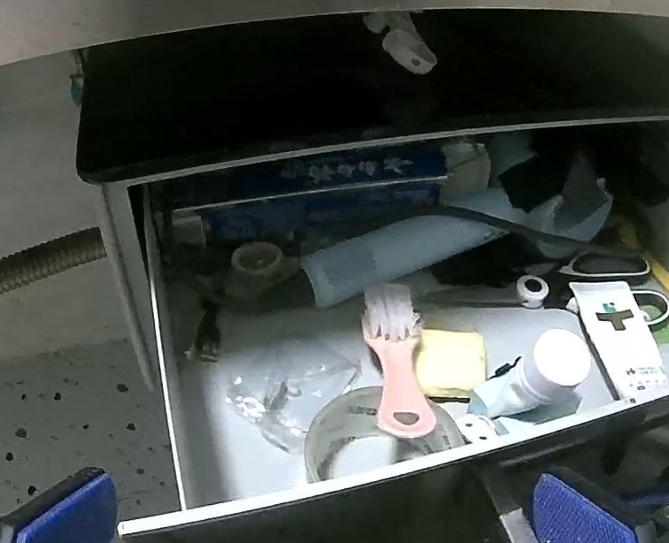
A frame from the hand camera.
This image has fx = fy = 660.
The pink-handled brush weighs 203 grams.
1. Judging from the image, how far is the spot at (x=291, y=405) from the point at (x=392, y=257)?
13.1 centimeters.
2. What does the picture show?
It shows an open drawer cluttered with small household items, seen from a gripper's camera.
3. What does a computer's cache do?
It keeps frequently used data close at hand so it can be reached faster.
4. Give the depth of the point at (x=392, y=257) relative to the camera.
46.9 centimeters.
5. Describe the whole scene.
An open drawer with a light interior holds a jumble of small items, including a pink-handled brush, a roll of tape, a yellow block and a white-capped bottle. Darker items and a light blue rolled object lie towards the back. Blue pads of a gripper show at the bottom corners, and a speckled floor is visible on the left.
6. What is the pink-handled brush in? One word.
Drawer
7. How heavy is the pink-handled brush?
203 grams
